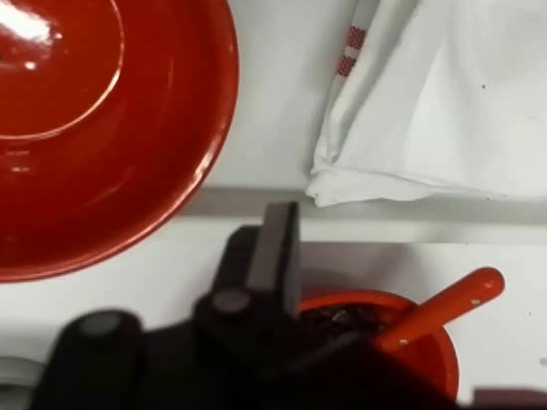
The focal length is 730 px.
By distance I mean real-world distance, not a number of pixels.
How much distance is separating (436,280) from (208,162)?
0.630 ft

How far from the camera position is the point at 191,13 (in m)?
0.284

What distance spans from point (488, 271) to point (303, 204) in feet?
0.331

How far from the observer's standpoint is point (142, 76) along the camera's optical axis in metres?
0.325

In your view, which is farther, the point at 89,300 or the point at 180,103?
the point at 89,300

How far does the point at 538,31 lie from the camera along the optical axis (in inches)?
12.38

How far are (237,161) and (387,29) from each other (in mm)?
104

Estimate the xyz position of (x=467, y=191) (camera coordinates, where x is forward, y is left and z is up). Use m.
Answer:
(0.355, -0.097, 0.007)

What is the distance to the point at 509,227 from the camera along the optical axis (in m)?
0.404

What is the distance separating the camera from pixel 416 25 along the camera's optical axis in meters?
0.298

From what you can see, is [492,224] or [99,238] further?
[492,224]

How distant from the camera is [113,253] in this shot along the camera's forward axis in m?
0.304

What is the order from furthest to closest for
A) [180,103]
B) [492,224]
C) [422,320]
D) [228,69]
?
[492,224] → [422,320] → [180,103] → [228,69]

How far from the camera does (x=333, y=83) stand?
0.349 m

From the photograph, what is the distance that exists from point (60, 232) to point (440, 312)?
0.589ft

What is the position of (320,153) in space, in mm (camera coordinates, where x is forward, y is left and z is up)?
(351, -23, 25)

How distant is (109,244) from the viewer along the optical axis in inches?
12.05

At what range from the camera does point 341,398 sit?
89 millimetres

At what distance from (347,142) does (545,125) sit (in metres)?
0.094

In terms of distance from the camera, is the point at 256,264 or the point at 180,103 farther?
the point at 180,103

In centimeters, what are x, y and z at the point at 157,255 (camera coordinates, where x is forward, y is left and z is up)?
(37.5, 5.7, -2.4)

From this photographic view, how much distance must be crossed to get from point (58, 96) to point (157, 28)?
0.054m

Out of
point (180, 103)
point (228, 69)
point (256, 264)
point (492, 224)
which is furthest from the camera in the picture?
point (492, 224)
